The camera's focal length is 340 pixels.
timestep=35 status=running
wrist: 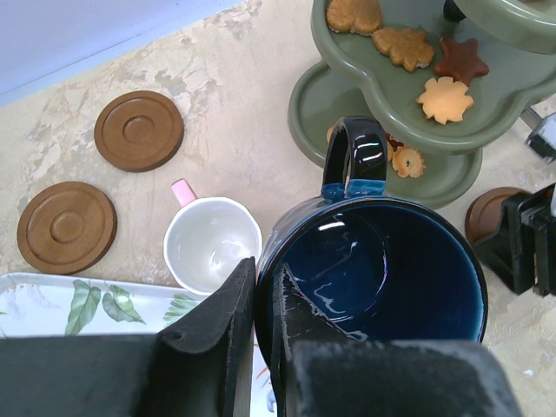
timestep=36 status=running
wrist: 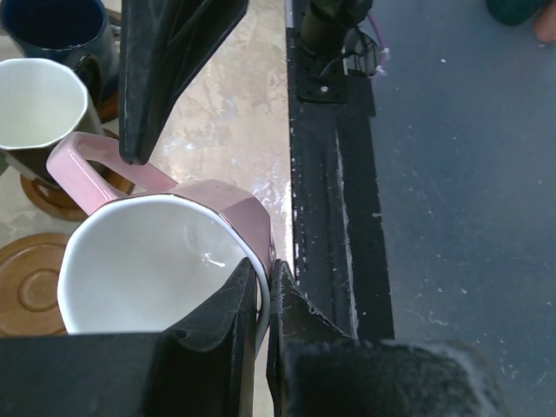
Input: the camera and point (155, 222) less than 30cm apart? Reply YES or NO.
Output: YES
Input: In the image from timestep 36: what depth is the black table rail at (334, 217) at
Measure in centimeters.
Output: Roughly 40.8cm from the viewpoint.
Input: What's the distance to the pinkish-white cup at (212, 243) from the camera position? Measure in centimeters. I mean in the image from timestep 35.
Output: Depth: 32.2cm.
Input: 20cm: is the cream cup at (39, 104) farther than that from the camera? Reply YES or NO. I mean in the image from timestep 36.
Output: YES
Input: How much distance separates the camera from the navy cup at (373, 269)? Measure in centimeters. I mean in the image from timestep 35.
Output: About 17.9cm from the camera.
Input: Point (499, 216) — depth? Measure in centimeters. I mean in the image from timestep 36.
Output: It's 45.8cm away.
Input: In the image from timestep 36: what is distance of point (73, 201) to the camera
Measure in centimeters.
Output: Roughly 34.1cm from the viewpoint.
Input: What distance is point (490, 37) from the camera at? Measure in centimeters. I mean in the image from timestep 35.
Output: 30.6cm, roughly.
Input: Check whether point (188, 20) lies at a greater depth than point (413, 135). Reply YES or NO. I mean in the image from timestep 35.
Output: YES
